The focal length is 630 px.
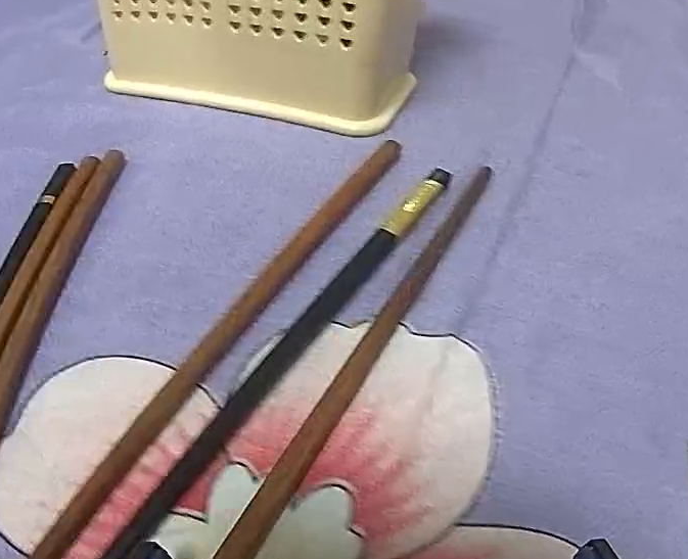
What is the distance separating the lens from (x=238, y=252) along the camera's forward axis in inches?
7.44

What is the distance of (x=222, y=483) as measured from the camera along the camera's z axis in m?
0.135

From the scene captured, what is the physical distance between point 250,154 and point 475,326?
10.6cm

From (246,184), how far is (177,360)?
76mm

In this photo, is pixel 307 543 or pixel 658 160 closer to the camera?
pixel 307 543

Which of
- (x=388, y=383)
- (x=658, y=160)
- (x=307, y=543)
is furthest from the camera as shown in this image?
(x=658, y=160)

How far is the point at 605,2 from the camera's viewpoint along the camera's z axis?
394mm

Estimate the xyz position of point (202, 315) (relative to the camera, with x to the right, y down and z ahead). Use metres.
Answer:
(-0.039, 0.009, 0.170)

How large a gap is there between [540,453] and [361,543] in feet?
0.165

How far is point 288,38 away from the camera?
0.725ft

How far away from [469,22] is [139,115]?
7.55 inches

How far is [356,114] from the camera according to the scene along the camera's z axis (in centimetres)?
23.7

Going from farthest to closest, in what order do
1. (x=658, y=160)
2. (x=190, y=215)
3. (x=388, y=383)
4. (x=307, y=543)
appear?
(x=658, y=160), (x=190, y=215), (x=388, y=383), (x=307, y=543)

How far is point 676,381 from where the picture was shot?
0.162 meters

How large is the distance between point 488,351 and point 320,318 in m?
0.046

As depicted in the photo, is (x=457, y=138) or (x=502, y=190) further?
(x=457, y=138)

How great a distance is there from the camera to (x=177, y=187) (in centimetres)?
21.1

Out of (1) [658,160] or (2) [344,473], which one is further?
(1) [658,160]

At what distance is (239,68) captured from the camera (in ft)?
0.781

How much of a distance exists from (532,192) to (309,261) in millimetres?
88

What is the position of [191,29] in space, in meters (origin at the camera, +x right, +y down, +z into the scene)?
(-0.060, -0.101, 0.232)

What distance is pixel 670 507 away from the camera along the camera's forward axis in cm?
13.4

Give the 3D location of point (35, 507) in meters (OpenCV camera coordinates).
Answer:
(-0.073, 0.050, 0.127)
